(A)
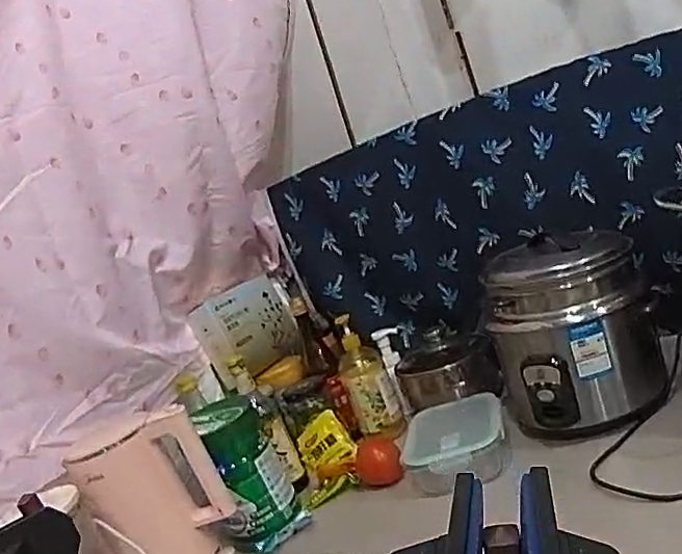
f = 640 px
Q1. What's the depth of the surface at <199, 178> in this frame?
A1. approximately 115.5 cm

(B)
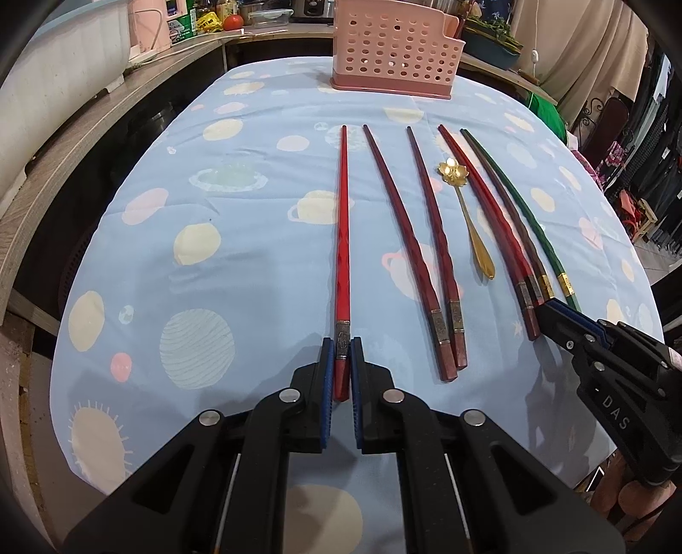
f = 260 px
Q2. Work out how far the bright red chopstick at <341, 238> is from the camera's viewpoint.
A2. approximately 16.1 cm

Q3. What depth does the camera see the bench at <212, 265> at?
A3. approximately 14.7 cm

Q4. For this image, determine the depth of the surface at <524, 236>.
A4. approximately 17.5 cm

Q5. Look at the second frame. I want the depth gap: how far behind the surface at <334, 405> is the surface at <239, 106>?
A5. approximately 14.0 cm

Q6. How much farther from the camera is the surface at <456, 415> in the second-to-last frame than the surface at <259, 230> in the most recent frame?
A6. 77.9 cm

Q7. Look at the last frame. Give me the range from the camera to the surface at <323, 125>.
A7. approximately 23.1 cm

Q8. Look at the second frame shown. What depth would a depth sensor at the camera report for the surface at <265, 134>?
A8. approximately 21.9 cm

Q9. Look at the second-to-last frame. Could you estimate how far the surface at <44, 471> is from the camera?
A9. approximately 79.4 cm

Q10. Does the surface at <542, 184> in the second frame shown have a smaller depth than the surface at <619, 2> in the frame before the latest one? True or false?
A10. true

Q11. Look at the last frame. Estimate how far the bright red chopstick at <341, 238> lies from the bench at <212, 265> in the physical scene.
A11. approximately 8.2 cm

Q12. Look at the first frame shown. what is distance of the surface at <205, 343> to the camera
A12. approximately 118.0 cm

